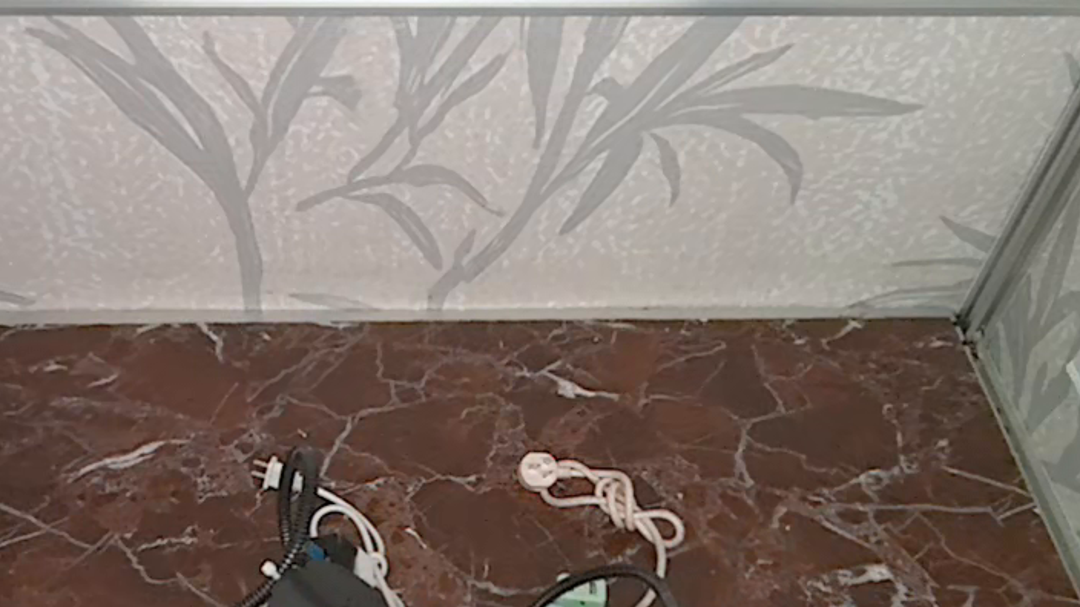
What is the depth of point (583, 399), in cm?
116.9
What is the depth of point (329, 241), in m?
1.21
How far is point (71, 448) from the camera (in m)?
1.13
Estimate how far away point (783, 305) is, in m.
1.29
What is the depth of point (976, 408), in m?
1.17
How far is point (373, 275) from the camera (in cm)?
124.6
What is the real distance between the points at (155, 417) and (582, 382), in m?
0.45
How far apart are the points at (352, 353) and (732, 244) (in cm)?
42.9
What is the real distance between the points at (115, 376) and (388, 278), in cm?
31.4
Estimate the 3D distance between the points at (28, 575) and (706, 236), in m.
0.77
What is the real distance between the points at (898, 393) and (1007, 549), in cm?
19.9
